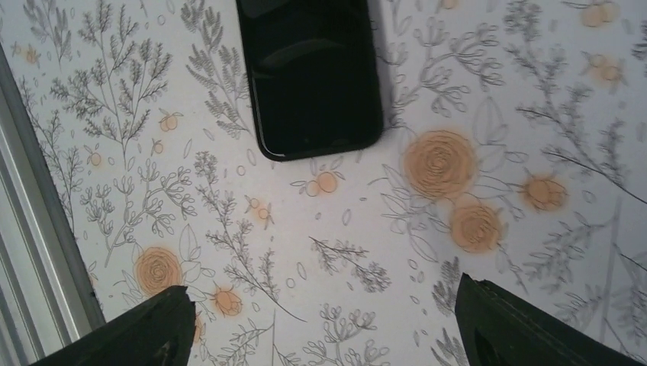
Relative to the gripper, the black phone seen at 308,49 is on the left.
To be level with the black phone seen at 308,49, the gripper must still advance 13.2cm.
